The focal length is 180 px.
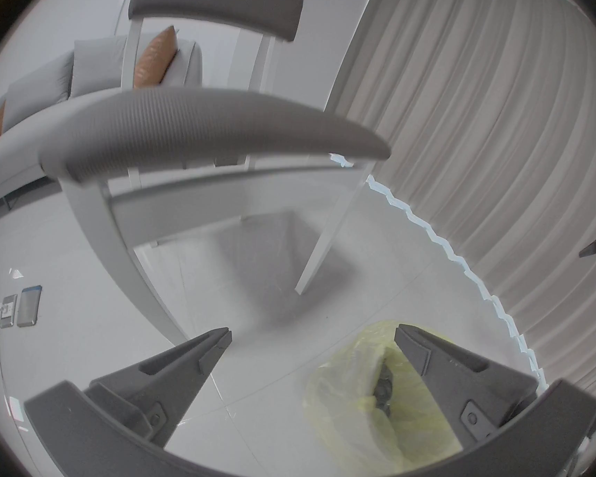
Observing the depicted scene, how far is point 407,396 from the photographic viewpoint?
0.264 m

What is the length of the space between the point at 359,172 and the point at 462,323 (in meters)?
0.908

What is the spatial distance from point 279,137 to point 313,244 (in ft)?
1.986

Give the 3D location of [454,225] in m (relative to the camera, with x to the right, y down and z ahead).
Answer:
(1.104, -0.094, 1.006)

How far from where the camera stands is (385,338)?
0.229m

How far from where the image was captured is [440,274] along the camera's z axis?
2.697 ft

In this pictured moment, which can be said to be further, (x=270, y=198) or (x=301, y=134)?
(x=270, y=198)

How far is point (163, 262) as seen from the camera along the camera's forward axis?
0.472 metres

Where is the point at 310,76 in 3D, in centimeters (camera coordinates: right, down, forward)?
(9.6, -156.4, 137.6)

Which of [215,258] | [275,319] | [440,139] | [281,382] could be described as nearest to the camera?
[281,382]

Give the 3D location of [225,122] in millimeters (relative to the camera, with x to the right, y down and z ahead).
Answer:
(-45, -70, 94)

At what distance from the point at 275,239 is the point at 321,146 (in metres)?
0.542

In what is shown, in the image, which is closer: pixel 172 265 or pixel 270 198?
pixel 270 198

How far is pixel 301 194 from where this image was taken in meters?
0.211

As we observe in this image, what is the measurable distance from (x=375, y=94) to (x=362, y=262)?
1.505 m

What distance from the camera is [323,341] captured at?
1.452ft

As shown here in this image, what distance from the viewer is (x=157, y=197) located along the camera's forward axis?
9.9cm

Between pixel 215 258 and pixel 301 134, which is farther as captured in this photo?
pixel 215 258

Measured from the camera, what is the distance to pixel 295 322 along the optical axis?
46.6cm

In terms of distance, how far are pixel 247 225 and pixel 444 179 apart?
1288mm

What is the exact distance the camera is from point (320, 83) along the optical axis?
4.815 feet

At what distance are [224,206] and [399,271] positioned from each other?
80.8 centimetres

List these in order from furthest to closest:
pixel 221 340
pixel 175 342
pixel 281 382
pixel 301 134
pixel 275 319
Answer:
pixel 275 319 > pixel 281 382 > pixel 175 342 > pixel 301 134 > pixel 221 340
